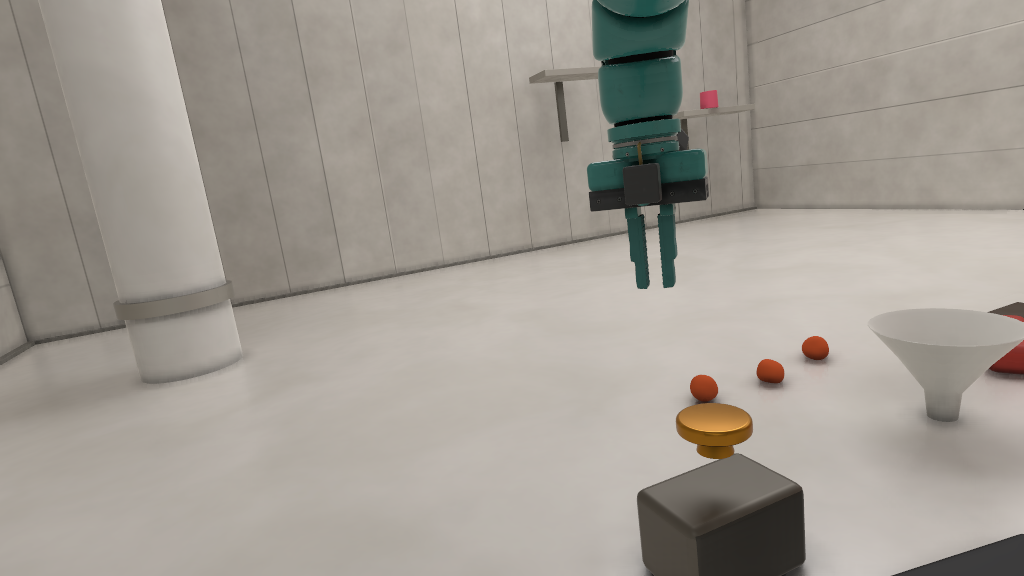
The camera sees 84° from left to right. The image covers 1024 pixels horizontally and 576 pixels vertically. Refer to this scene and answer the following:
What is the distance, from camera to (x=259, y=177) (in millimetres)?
2529

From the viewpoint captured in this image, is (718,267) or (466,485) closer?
(466,485)

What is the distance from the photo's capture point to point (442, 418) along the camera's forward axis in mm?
1036

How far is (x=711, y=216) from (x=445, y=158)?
1.722 m

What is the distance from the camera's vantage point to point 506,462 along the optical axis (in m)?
0.846

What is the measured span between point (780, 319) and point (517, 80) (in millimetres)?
2054

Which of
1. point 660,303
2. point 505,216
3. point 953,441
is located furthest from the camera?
point 505,216

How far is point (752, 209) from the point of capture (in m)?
3.650

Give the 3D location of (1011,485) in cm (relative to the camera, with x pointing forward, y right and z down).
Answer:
(64.5, 56.5, 22.4)

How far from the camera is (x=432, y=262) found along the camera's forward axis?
288.9 centimetres

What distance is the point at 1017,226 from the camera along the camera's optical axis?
2051mm

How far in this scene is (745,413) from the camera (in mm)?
545

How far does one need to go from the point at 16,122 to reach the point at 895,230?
346.0cm

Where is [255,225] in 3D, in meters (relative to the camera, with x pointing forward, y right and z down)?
(2.548, -1.148, -0.280)

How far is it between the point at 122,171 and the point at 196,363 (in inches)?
20.20

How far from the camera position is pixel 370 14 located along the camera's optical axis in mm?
2622

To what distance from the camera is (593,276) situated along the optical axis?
2163 mm

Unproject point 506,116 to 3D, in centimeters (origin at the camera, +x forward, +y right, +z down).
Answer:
(294.3, -2.8, -88.7)

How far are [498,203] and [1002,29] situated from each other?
7.413 ft

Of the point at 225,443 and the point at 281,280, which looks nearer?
the point at 225,443

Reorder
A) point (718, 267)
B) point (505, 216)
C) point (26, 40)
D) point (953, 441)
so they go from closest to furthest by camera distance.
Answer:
point (953, 441) → point (718, 267) → point (26, 40) → point (505, 216)

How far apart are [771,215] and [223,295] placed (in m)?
2.861

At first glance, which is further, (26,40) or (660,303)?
(26,40)
